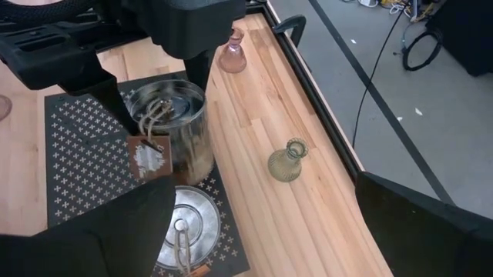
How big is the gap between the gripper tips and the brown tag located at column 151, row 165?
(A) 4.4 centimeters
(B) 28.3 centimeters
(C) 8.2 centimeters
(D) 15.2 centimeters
D
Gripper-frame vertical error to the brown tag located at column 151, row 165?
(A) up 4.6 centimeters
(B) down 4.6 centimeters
B
